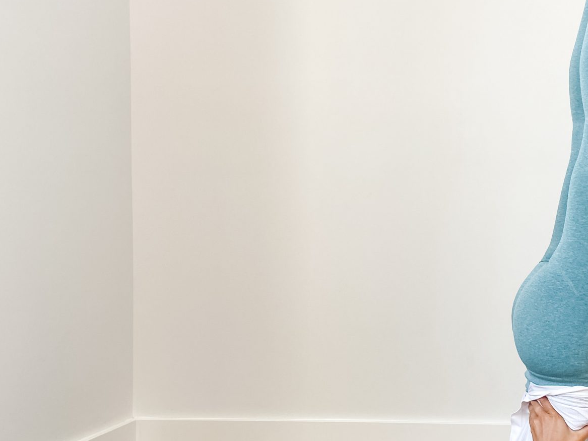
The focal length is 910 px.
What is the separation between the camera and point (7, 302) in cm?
223

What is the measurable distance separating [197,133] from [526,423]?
1.46 metres

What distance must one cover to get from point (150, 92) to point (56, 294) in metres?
0.78

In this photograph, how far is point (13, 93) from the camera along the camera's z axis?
228cm

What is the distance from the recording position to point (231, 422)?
9.21ft

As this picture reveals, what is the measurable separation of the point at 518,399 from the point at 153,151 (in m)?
1.36

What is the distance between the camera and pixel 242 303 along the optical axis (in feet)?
9.30

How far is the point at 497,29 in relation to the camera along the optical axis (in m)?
2.66

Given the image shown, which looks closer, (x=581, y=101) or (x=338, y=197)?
(x=581, y=101)

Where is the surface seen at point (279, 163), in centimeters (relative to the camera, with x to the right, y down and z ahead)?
(-4, -17, 282)

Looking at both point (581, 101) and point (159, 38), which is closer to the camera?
point (581, 101)

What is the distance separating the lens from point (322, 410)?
2747mm

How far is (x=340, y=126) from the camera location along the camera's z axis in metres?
2.78

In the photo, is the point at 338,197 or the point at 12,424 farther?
the point at 338,197

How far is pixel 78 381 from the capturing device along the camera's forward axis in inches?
101

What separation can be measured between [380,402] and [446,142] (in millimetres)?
800

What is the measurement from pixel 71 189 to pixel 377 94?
92 centimetres

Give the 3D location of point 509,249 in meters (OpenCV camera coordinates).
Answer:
(0.63, 0.09, 2.64)

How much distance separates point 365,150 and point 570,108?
2.11ft

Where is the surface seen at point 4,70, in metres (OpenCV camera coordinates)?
(-0.67, -0.35, 2.25)

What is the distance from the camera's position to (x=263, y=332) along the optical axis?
2809 mm
